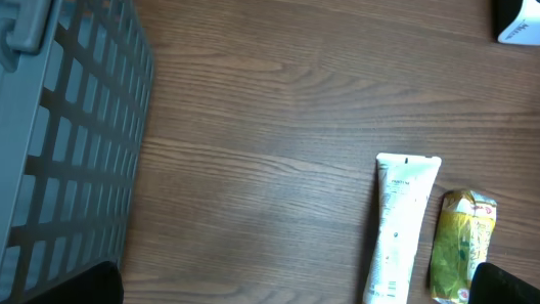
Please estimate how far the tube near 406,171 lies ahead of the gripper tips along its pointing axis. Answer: 0.285 m.
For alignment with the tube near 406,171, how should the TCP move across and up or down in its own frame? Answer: 0.139 m to the right; 0.112 m down.
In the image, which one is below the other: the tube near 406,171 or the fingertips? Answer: The fingertips.
